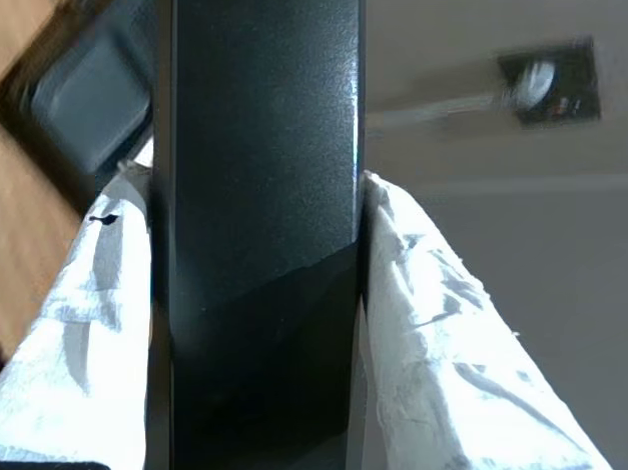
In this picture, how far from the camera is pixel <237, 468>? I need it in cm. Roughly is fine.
12 cm.
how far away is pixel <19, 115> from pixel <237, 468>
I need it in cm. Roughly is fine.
23 cm.
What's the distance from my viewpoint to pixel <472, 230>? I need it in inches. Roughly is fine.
40 in.
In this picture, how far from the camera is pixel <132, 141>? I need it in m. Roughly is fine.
0.33 m.
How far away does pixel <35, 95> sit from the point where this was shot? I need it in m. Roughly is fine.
0.28 m.
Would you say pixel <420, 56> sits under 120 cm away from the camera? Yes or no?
Yes.
